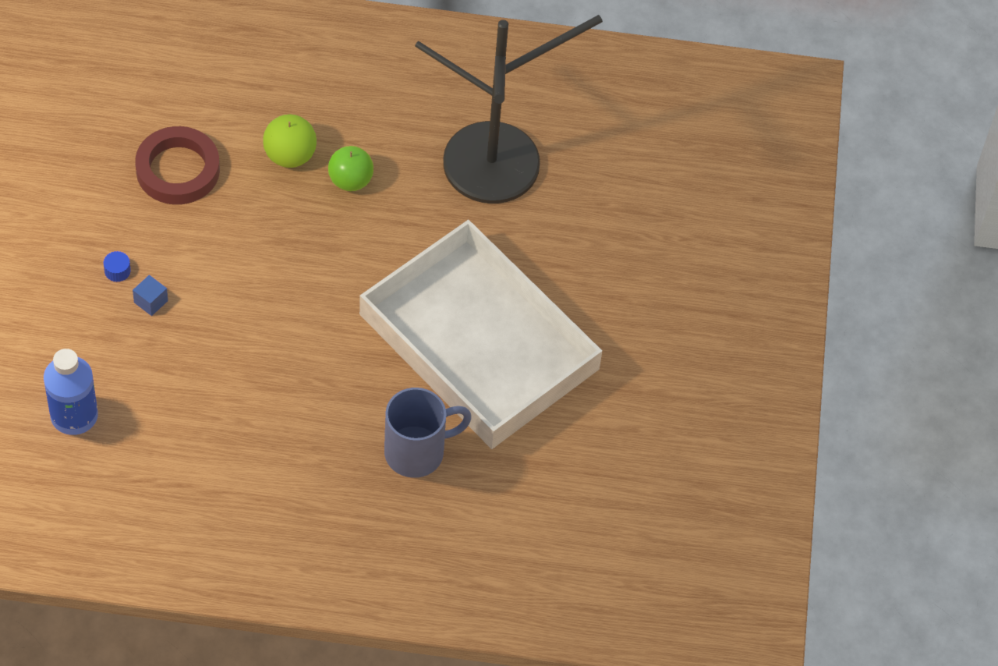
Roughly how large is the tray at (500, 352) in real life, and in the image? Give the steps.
Actual span ~ 27.5 cm
Edges: (410, 260), (551, 404)
Apparent span = sqrt((551 - 410)**2 + (404 - 260)**2) = 202 px
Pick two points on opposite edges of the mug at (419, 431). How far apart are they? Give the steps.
Actual span ~ 11.4 cm
Edges: (400, 474), (437, 395)
Apparent span = sqrt((437 - 400)**2 + (474 - 395)**2) = 87 px
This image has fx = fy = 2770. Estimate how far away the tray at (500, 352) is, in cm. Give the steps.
Depth = focal length * actual span / apparent span = 2770 * 27.5 / 202 = 377.1 cm
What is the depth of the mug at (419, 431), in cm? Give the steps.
Depth = focal length * actual span / apparent span = 2770 * 11.4 / 87 = 363.0 cm
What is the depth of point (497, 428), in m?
3.52
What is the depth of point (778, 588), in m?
3.48
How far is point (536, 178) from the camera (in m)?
3.77
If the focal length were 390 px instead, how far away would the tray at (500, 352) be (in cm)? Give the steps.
Depth = focal length * actual span / apparent span = 390 * 27.5 / 202 = 53.1 cm
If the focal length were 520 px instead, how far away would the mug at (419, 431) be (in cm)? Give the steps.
Depth = focal length * actual span / apparent span = 520 * 11.4 / 87 = 68.1 cm
